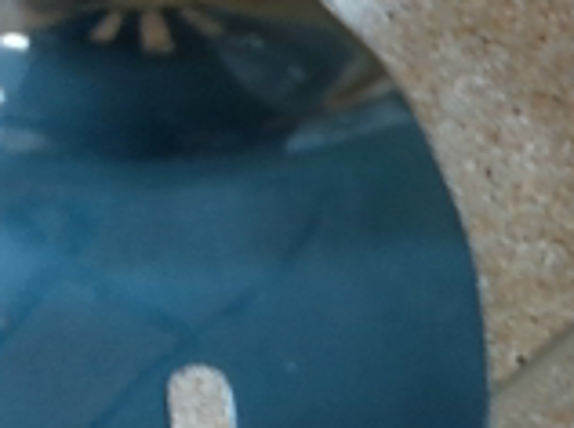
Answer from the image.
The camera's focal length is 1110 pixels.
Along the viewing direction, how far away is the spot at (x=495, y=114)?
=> Roughly 152 mm from the viewpoint.
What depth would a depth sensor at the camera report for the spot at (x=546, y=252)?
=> Looks like 155 mm.
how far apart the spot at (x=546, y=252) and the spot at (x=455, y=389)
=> Close to 74 mm.
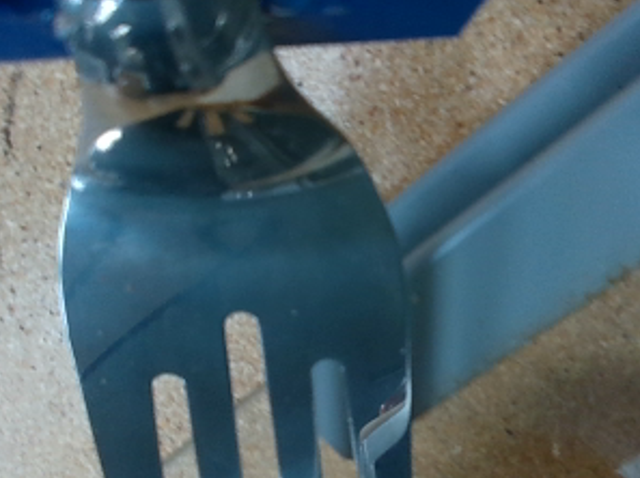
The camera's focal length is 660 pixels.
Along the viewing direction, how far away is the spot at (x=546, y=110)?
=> Roughly 134 mm from the viewpoint.
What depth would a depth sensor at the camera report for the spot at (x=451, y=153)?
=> Looks like 143 mm.
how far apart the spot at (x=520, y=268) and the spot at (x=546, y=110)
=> Close to 46 mm.
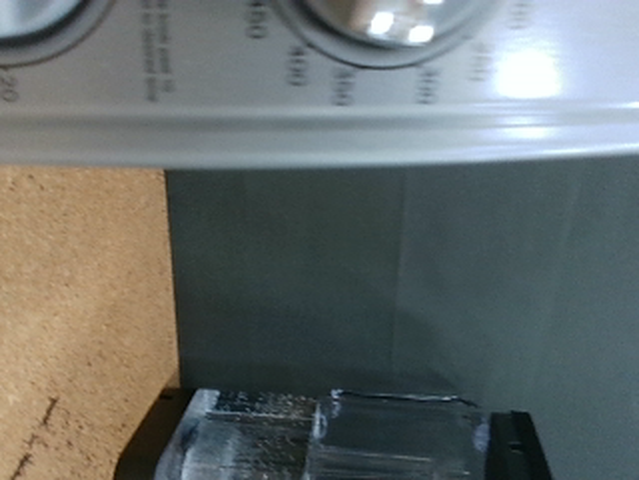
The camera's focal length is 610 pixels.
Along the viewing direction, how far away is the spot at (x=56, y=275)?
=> Roughly 341 mm from the viewpoint.
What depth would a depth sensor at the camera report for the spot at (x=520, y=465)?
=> Looks like 446 mm.
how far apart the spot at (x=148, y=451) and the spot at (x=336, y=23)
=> Close to 420 mm.
